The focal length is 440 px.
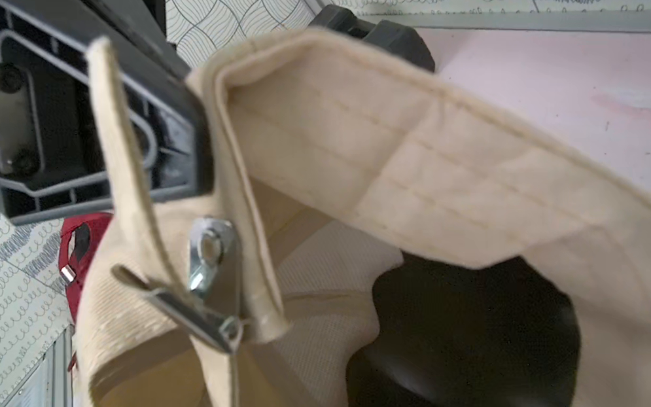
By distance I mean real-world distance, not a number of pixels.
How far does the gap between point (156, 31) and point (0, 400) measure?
93.3cm

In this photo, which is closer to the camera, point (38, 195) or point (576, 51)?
point (38, 195)

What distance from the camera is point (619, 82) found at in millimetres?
404

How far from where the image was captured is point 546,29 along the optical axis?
1.655 ft

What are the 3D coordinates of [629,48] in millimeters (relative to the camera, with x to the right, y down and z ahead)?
(237, -118, 417)

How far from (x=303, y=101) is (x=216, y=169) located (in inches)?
0.80

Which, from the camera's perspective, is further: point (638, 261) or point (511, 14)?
point (511, 14)

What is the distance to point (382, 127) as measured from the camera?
8.4cm

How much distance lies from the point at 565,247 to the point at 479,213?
0.061 ft

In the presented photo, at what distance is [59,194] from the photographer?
0.352 ft

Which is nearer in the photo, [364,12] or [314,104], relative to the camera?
[314,104]

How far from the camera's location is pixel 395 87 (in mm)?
79

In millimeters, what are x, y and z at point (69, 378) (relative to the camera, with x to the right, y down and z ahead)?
(-412, 265, 642)

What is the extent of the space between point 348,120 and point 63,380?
0.77 meters

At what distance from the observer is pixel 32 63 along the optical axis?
99 millimetres

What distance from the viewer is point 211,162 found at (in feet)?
0.27

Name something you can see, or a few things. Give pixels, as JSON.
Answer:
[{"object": "metal buckle", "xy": [209, 280]}, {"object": "thin adjusting strap", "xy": [131, 165]}]

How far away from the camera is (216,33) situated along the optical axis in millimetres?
738
